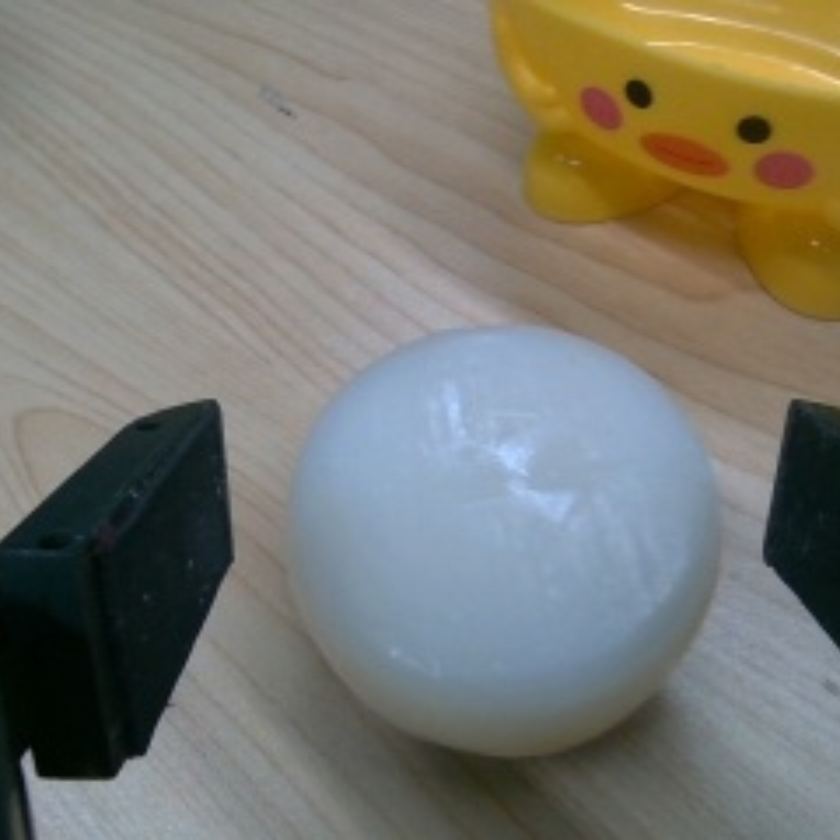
**Question:** How wide is the white ball where the fingers would close on it? (in cm)
**Answer:** 6.0 cm

**Question:** What's the depth to the yellow bowl? (in cm)
**Answer:** 12.1 cm

**Question:** Camera distance of the white ball? (in cm)
**Answer:** 10.4 cm

**Question:** how far is it the yellow bowl at 838,113 to the white ball at 505,533
(in cm)
**Answer:** 8.6 cm

